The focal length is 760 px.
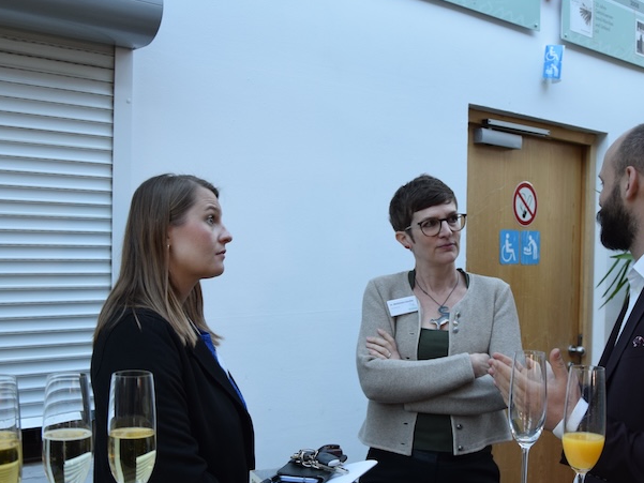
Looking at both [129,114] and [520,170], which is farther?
[520,170]

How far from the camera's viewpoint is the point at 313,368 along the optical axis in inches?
117

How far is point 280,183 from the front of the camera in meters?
2.87

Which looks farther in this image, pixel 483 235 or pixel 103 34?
pixel 483 235

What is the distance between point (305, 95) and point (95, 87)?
2.68ft

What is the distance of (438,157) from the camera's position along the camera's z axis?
11.2ft

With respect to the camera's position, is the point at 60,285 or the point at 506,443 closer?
the point at 60,285

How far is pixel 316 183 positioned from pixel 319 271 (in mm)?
343

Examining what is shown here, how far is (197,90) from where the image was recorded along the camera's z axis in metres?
2.65

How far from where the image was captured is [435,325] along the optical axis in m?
2.42

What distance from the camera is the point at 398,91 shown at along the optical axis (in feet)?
10.7

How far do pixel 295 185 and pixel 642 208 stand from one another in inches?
57.2

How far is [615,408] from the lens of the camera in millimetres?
1592

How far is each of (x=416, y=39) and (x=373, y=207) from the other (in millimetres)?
782

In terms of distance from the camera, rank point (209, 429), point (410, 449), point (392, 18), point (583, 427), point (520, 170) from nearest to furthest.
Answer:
point (583, 427)
point (209, 429)
point (410, 449)
point (392, 18)
point (520, 170)

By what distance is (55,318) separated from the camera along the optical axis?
2.37 meters

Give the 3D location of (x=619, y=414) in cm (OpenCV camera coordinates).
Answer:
(65, 38, 159)

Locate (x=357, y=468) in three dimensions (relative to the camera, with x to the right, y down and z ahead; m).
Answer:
(0.08, 0.50, 1.65)

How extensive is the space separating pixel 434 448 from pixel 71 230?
1.29 meters

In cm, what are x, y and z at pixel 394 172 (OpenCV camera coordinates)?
(31, -29, 325)

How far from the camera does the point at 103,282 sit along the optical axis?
2462 mm

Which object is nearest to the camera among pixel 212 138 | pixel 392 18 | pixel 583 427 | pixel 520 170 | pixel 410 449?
pixel 583 427

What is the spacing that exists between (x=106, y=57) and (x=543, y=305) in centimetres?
268
